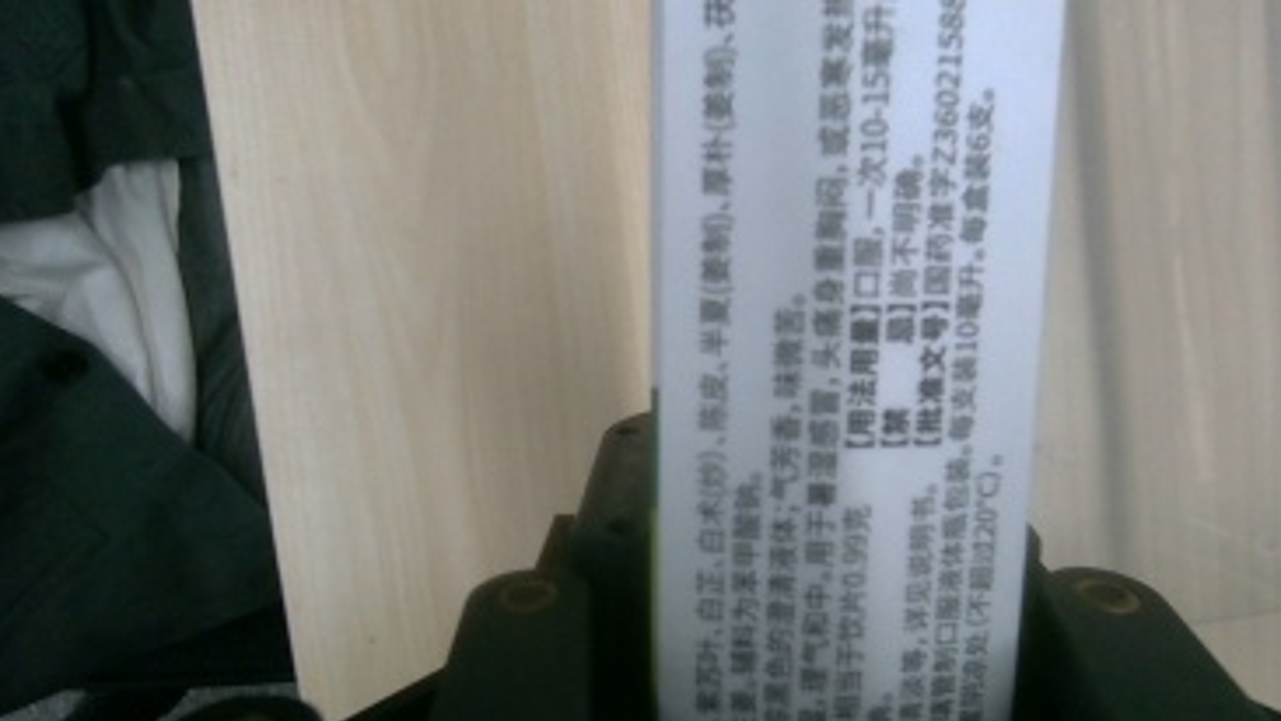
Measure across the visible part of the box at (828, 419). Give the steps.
Physical size ≈ 3.2 cm
Opposite edges: (657, 418), (1035, 421)
Size in pixels = √((1035 − 657)² + (421 − 418)²) = 378 px
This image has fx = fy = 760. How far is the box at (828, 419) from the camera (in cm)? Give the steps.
Distance from the camera = focal length × physical size ÷ size in pixels = 760 × 3.2 ÷ 378 = 6.4 cm
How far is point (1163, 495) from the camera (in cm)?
29.3
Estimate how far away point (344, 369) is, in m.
0.269
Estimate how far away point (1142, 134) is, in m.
0.275
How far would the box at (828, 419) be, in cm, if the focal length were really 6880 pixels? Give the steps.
Distance from the camera = focal length × physical size ÷ size in pixels = 6880 × 3.2 ÷ 378 = 58.2 cm
